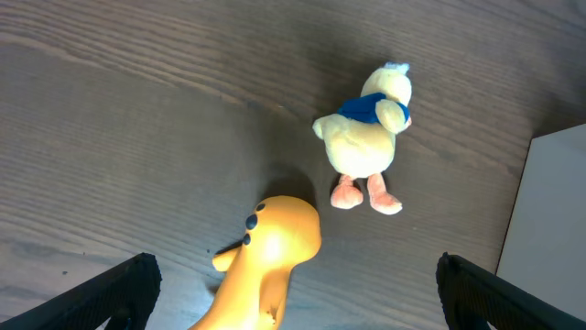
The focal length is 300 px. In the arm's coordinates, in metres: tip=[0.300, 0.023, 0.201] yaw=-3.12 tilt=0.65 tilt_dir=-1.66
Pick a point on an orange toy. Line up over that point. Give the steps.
Orange toy: at (281, 242)
Spot straight below the gripper: (279, 240)
Gap right in the picture ≈ 0.001 m
Gap up in the picture ≈ -0.001 m
Picture right, in the arm's axes = (cos(yaw), sin(yaw)) = (cos(-3.12), sin(-3.12)) = (-1.000, -0.022)
Picture up, in the arm's axes = (-sin(yaw), cos(yaw)) = (0.022, -1.000)
Move = gap right · picture right + gap up · picture up = 0.001 · (-1.000, -0.022) + (-0.001) · (0.022, -1.000) = (-0.001, 0.001) m
New position = tip + move = (0.300, 0.023) + (-0.001, 0.001) = (0.299, 0.024) m
Distance to move = √((-0.001)² + 0.001²) = 0.001 m
Lined up to begin with (within 0.02 m)? 0.001 < 0.02, so yes
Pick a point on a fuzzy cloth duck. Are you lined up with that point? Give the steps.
Fuzzy cloth duck: at (357, 131)
Spot straight below the gripper: (279, 240)
Gap right in the picture ≈ 0.066 m
Gap up in the picture ≈ 0.094 m
Picture right, in the arm's axes = (cos(yaw), sin(yaw)) = (cos(-3.12), sin(-3.12)) = (-1.000, -0.022)
Picture up, in the arm's axes = (-sin(yaw), cos(yaw)) = (0.022, -1.000)
Move = gap right · picture right + gap up · picture up = 0.066 · (-1.000, -0.022) + 0.094 · (0.022, -1.000) = (-0.064, -0.095) m
New position = tip + move = (0.300, 0.023) + (-0.064, -0.095) = (0.236, -0.072) m
Distance to move = √((-0.064)² + (-0.095)²) = 0.115 m
Lined up (within 0.02 m)? 0.115 ≥ 0.02, so no
